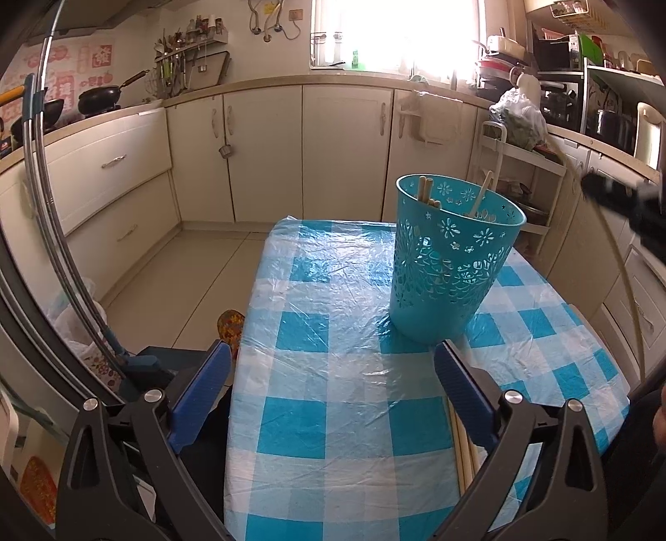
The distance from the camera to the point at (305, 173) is 108 centimeters.
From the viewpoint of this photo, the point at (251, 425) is 18 centimeters away.
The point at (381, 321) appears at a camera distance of 29 centimeters.
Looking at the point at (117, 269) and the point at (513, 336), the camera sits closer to the point at (513, 336).
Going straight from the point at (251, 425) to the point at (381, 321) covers 18 centimeters.
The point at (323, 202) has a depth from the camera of 116 centimeters.
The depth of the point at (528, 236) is 92 centimeters.
